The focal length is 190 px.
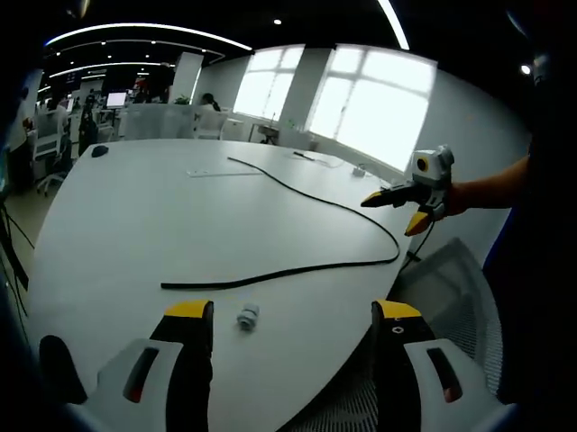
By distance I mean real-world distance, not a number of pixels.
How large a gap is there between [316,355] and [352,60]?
3.578 meters

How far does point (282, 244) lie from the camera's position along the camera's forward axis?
0.371 metres

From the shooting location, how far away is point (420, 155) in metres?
0.281

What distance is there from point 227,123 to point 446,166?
12.549 ft

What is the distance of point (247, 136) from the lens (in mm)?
3613

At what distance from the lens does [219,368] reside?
14.0cm

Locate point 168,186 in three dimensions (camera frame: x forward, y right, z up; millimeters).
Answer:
(418, -322, 81)

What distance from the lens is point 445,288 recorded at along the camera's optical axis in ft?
0.784

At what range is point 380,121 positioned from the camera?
224.3cm

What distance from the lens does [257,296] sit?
0.803 feet

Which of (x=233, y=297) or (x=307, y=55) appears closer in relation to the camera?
(x=233, y=297)

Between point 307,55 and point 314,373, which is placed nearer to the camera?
point 314,373

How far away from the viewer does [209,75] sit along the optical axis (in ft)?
16.064

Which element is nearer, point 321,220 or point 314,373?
point 314,373

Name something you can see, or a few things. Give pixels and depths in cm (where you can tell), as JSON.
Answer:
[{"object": "cable", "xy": [297, 270]}, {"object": "gland", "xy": [246, 316], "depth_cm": 19.5}]

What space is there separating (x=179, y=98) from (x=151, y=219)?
4142mm

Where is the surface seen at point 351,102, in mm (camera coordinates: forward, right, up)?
(2471, 920, 1798)

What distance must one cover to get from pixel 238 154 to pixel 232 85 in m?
4.948
